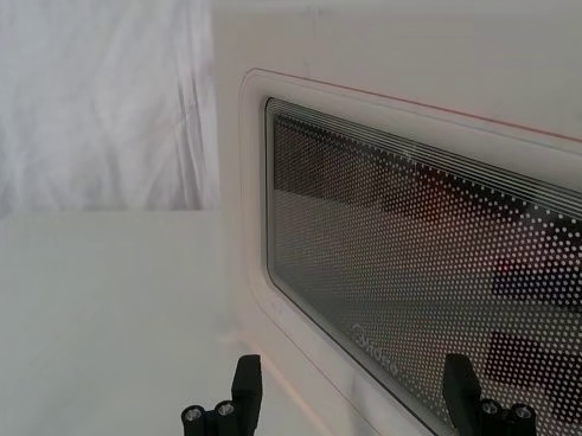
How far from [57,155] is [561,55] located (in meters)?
0.699

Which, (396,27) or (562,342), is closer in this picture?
(562,342)

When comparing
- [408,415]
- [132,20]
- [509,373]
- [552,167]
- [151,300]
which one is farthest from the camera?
[132,20]

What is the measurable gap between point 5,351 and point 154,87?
0.388 meters

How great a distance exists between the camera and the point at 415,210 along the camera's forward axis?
20.4 centimetres

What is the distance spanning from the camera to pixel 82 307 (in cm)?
46.0

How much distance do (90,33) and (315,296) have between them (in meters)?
0.532

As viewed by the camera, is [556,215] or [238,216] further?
[238,216]

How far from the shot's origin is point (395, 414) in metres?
0.238

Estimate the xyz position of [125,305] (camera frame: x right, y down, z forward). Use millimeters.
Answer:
(-158, 83, 462)

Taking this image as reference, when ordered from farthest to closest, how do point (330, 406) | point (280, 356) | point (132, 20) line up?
point (132, 20), point (280, 356), point (330, 406)

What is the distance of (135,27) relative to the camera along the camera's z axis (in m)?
0.631

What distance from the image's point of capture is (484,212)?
17.7 centimetres

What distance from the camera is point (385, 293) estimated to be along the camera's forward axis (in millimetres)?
234

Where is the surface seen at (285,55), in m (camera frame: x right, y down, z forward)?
(-0.003, -0.088, 0.253)

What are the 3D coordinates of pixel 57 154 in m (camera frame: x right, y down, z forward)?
(-0.333, -0.091, 0.693)

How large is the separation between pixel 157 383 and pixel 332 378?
154 millimetres

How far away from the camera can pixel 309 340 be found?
30.3cm

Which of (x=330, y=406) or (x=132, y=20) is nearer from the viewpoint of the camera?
(x=330, y=406)

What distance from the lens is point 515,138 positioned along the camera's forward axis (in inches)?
5.93

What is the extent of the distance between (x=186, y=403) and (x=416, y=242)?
23.0cm

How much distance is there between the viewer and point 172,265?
52.4 cm

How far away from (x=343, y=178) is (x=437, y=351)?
9.6cm
